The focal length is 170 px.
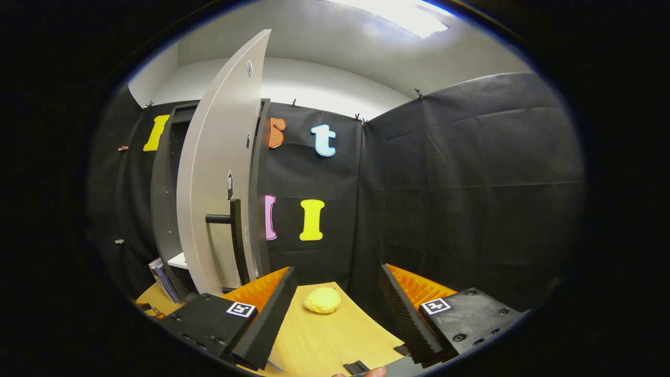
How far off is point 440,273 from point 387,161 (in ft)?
2.36

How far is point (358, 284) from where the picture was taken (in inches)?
40.31

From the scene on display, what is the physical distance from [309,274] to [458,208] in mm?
969

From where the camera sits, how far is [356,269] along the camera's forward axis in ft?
3.49

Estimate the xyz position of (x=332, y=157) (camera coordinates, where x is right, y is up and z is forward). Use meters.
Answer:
(-0.019, 0.254, 1.081)

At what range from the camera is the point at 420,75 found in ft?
4.27

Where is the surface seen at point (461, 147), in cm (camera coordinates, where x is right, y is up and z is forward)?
(50.3, 20.1, 51.5)

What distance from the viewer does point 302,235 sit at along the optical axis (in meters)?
0.98

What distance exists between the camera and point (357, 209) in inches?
44.90

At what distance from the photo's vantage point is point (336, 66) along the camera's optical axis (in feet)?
4.48

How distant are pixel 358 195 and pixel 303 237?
1.604ft

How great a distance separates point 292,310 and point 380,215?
0.72 meters

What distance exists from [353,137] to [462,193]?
87.7 centimetres

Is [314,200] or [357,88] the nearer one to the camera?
[314,200]

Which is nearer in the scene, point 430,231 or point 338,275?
point 430,231

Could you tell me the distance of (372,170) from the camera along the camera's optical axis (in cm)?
103.8

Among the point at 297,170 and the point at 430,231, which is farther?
the point at 297,170

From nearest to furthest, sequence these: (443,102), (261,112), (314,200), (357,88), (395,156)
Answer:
(261,112) → (443,102) → (395,156) → (314,200) → (357,88)

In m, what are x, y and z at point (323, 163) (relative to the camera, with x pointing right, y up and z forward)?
(-0.075, 0.209, 1.053)

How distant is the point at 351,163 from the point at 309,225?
1.789 feet

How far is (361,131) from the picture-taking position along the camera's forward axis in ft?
3.94

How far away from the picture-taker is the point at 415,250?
2.215 feet

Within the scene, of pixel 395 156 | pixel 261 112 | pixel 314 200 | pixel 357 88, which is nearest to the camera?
pixel 261 112
